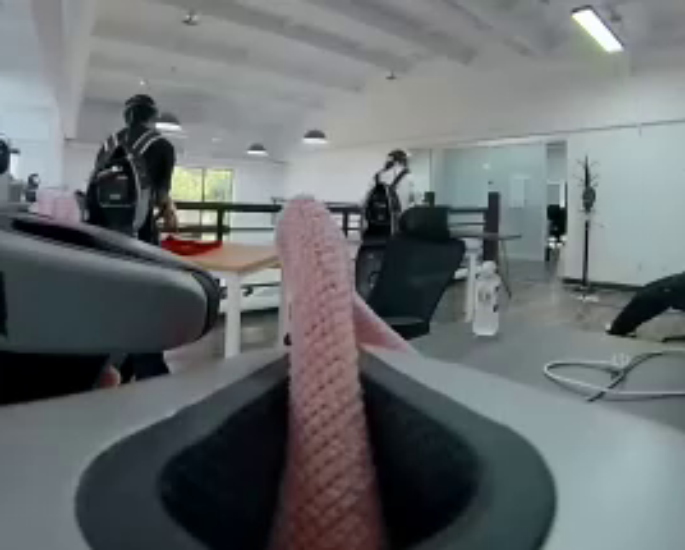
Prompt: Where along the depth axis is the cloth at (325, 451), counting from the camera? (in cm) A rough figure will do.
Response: 9

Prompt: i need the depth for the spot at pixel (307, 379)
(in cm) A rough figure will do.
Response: 9

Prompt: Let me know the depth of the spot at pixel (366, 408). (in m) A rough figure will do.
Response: 0.10

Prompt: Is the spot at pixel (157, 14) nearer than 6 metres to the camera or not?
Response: Yes.

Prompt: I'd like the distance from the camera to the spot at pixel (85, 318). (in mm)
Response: 92

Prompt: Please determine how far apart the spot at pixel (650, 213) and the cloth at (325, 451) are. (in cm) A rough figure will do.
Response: 593

